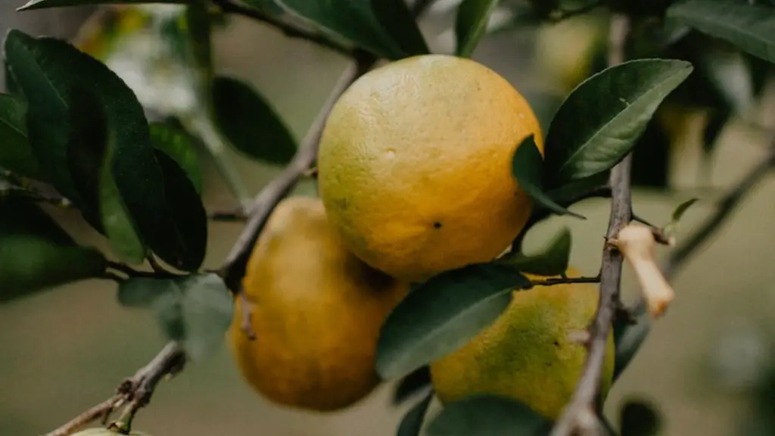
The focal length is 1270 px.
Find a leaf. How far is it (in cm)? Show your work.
Location: (443, 316)
Endpoints: (377, 362), (513, 270)
Apparent size = sqrt((513 - 377)^2 + (362 - 270)^2) = 164 px
Physical size: about 4.6 cm
Distance from the camera = focal length * physical size / apparent size = 1270 * 4.6 / 164 = 35.6 cm
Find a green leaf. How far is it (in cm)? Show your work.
Location: (122, 139)
Endpoints: (17, 30), (198, 266)
Apparent size = sqrt((198 - 17)^2 + (266 - 30)^2) = 297 px
Physical size: about 8.7 cm
Distance from the camera = focal length * physical size / apparent size = 1270 * 8.7 / 297 = 37.2 cm
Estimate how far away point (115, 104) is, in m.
0.373
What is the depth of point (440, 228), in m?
0.370
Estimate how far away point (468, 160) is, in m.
0.365
